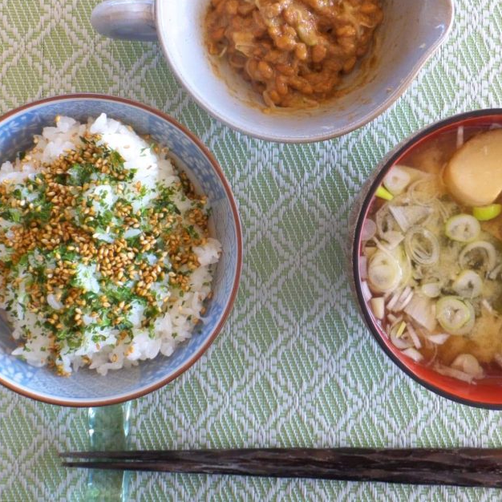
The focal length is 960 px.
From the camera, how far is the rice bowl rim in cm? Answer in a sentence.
Along the camera's viewing axis, the rice bowl rim is 37.2 cm out.

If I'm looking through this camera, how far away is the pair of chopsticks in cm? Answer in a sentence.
From the viewpoint of this photo, the pair of chopsticks is 41.2 cm away.

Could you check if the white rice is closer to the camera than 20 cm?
no

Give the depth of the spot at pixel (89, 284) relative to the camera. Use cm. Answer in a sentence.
From where the picture was taken, the spot at pixel (89, 284) is about 37.9 cm away.

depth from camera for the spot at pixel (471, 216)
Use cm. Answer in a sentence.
The camera sees the spot at pixel (471, 216) at a depth of 39.8 cm.

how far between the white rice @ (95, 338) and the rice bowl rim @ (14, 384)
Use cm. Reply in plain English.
Straight-line distance, the white rice @ (95, 338) to the rice bowl rim @ (14, 384): 3.5 cm.

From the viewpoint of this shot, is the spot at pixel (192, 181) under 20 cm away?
no

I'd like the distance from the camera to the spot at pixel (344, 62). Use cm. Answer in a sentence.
The range from the camera to the spot at pixel (344, 62) is 39.9 cm.

